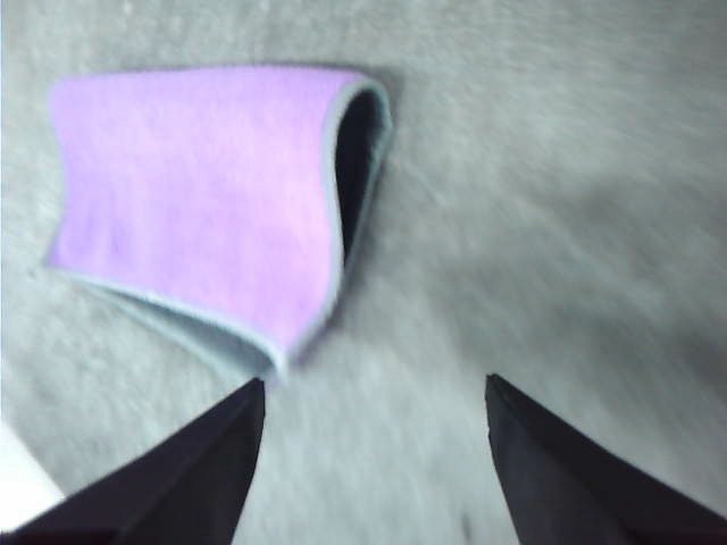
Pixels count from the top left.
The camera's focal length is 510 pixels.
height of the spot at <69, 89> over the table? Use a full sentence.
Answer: Relative to the table, the height of the spot at <69, 89> is 2.7 cm.
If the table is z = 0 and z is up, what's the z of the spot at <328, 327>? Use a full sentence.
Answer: The spot at <328, 327> is 0.0 cm above the table.
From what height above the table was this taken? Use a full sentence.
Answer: The lens's height over the table is 14.9 cm.
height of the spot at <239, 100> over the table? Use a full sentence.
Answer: Measured up from the table, the spot at <239, 100> is at 1.9 cm.
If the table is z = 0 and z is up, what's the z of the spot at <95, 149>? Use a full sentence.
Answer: The spot at <95, 149> is 1.5 cm above the table.
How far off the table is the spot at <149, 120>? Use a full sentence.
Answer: Measured up from the table, the spot at <149, 120> is at 1.7 cm.
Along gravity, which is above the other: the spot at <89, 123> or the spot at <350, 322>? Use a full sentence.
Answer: The one that's higher is the spot at <89, 123>.
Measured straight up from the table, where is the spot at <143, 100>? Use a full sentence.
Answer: The spot at <143, 100> is 2.0 cm above the table.
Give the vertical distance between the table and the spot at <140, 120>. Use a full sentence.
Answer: The spot at <140, 120> is 1.7 cm above the table.
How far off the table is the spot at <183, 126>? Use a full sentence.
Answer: Relative to the table, the height of the spot at <183, 126> is 1.6 cm.
